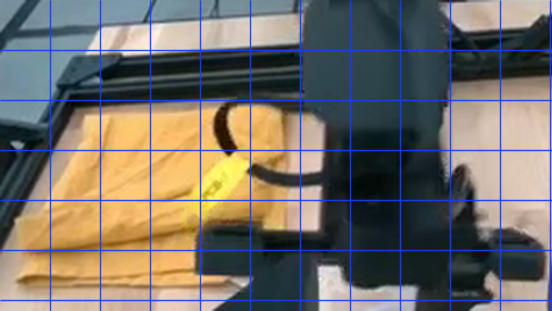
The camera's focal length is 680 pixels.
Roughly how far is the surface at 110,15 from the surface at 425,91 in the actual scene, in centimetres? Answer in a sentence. The segment joining the surface at 110,15 and the surface at 425,91 has a length of 285 cm.
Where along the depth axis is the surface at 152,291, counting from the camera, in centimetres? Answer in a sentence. In camera coordinates, the surface at 152,291 has a depth of 58 cm.
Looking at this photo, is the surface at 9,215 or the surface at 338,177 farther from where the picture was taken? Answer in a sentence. Of the surface at 9,215 and the surface at 338,177, the camera is farther from the surface at 9,215.
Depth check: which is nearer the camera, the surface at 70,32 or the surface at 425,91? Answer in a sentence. Of the surface at 70,32 and the surface at 425,91, the shallower in depth is the surface at 425,91.
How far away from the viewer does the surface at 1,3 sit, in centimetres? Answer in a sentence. The camera sees the surface at 1,3 at a depth of 321 cm.
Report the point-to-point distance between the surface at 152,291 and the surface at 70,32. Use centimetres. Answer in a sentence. As the crow flies, the surface at 152,291 to the surface at 70,32 is 250 cm.
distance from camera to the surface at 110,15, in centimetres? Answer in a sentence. The camera's distance to the surface at 110,15 comes out to 296 cm.
